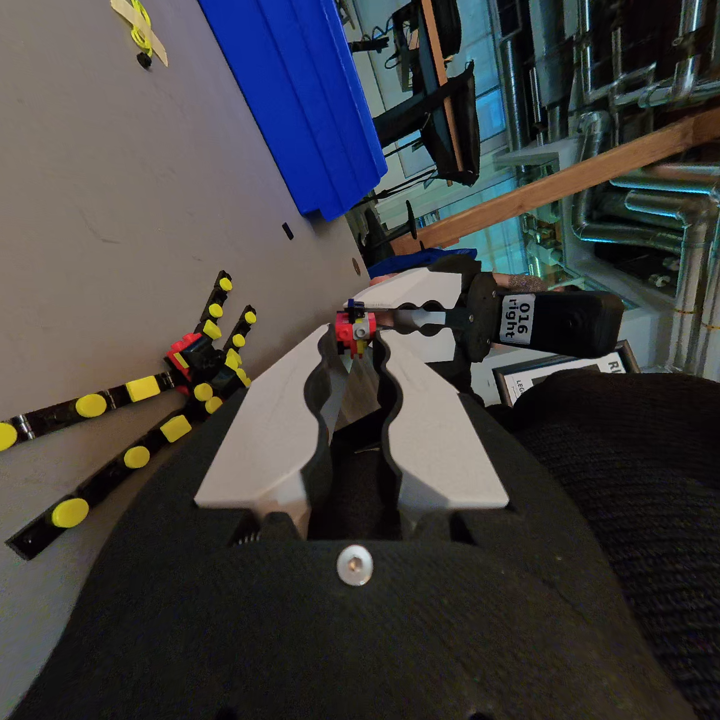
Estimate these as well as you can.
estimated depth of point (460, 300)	22.9cm
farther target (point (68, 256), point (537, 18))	point (537, 18)
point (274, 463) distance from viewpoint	7.2cm
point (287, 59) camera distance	27.8cm
